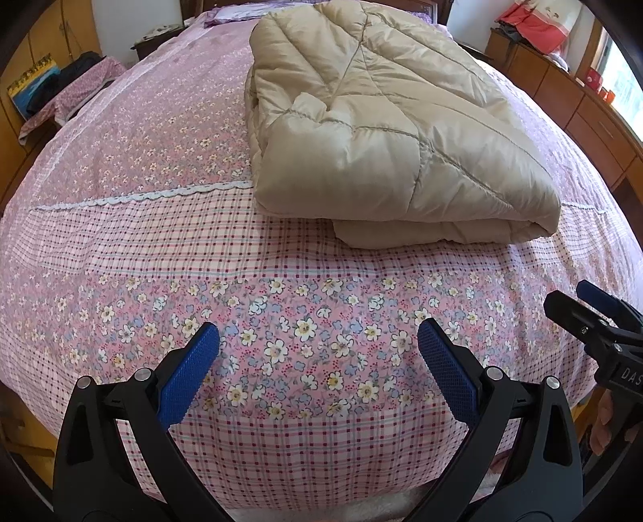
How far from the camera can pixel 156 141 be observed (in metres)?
0.212

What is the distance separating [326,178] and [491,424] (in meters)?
0.104

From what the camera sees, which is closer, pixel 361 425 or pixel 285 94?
pixel 361 425

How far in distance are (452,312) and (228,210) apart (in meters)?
0.166

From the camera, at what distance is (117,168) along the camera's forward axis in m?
0.189

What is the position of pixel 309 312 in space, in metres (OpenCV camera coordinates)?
(-0.005, 0.030, 0.131)

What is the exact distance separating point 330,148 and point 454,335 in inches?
4.92

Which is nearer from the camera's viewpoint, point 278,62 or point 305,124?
point 305,124

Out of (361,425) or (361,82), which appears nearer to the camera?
(361,425)

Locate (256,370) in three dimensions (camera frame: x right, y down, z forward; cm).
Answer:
(-3.2, 5.8, 11.4)

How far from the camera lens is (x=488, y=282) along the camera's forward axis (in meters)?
0.148

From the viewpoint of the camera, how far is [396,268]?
0.149 metres

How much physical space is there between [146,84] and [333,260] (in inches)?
21.65

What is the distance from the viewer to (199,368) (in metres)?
0.087

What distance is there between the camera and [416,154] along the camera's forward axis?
9.7 centimetres

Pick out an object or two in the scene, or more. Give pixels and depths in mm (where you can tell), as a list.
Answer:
- low stand [68, 92]
- wooden dresser [570, 92]
- pink floral bed [160, 249]: 145 mm

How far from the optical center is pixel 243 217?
163mm

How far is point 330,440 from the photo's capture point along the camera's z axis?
97mm
